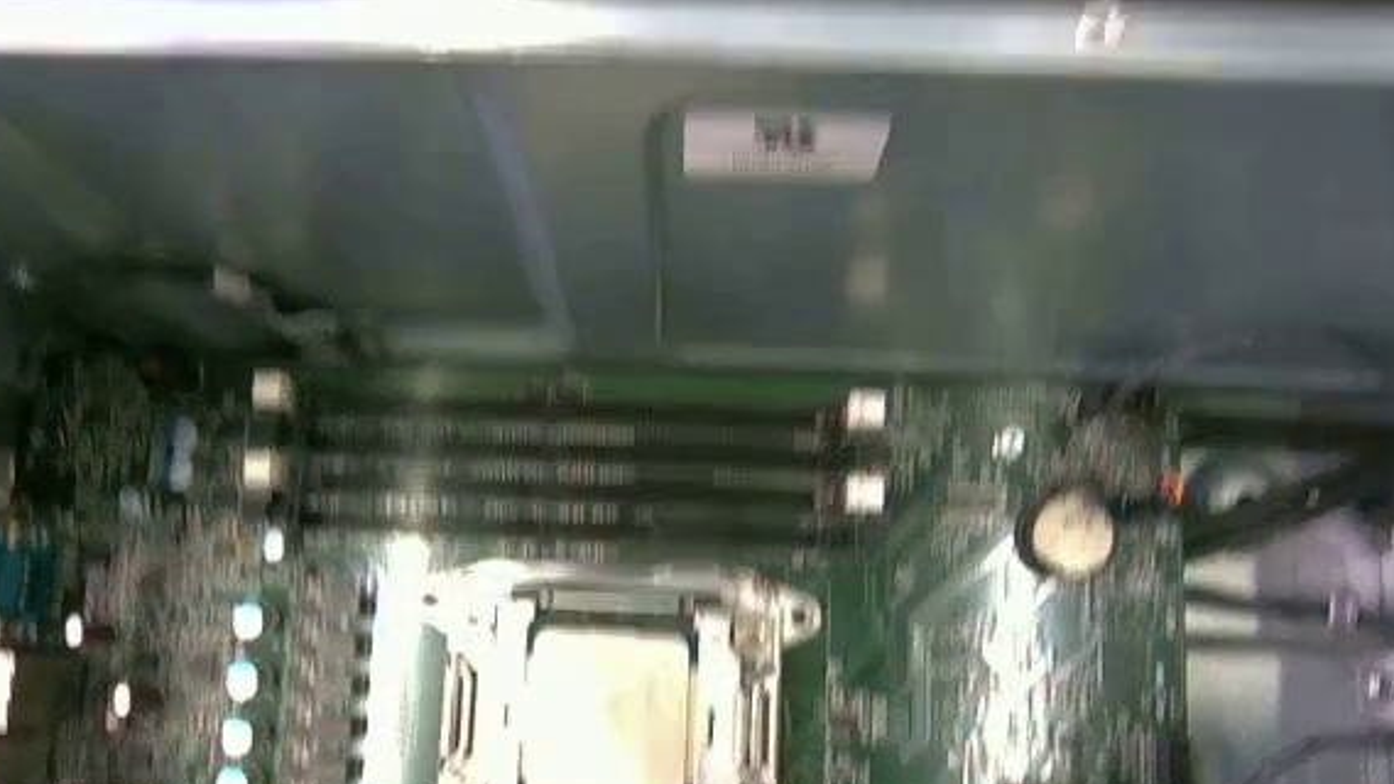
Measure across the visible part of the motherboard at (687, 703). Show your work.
Actual span: about 28.8 cm
Opposite edges: (63, 723), (1182, 688)
Apparent span = sqrt((1182 - 63)^2 + (723 - 688)^2) = 1120 px
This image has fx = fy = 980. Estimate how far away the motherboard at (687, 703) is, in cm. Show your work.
Depth = focal length * actual span / apparent span = 980 * 28.8 / 1120 = 25.2 cm
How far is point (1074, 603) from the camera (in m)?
0.25
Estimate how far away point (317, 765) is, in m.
0.24
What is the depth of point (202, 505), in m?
0.26
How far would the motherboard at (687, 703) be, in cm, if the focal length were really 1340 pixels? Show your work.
Depth = focal length * actual span / apparent span = 1340 * 28.8 / 1120 = 34.5 cm
